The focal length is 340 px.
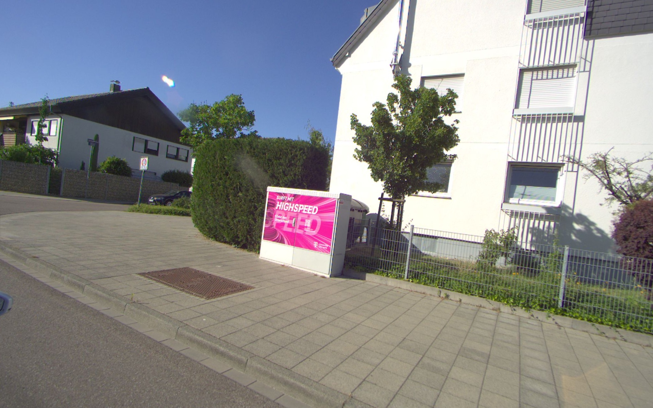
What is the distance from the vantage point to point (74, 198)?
22651 mm

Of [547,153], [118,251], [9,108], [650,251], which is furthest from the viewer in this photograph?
[9,108]

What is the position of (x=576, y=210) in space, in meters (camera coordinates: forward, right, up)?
(9.50, 7.05, 0.06)

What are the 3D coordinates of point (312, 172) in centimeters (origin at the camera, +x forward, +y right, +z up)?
(768, -35, 90)

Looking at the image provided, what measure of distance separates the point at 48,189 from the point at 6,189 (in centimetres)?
215

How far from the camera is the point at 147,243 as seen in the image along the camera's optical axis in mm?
8130

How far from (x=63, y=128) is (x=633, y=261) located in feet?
108

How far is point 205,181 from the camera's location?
9.10m

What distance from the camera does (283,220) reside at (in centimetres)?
751

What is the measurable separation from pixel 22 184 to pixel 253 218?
2192 centimetres

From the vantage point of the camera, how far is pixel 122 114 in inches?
1144

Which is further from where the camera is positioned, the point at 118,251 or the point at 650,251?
the point at 118,251

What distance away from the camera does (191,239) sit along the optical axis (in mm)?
9438

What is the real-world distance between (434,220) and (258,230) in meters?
6.25

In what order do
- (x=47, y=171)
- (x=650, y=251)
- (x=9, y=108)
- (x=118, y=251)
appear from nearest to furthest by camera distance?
(x=650, y=251) < (x=118, y=251) < (x=47, y=171) < (x=9, y=108)

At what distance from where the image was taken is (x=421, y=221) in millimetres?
11625

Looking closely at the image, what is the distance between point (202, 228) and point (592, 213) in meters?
10.9

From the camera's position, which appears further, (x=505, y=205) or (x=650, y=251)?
(x=505, y=205)

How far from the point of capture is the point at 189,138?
736 inches

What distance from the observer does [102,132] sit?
2785 cm

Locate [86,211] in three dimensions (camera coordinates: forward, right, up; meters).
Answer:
(15.84, -11.42, 0.09)

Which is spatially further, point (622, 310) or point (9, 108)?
point (9, 108)

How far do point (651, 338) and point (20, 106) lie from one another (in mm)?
46103
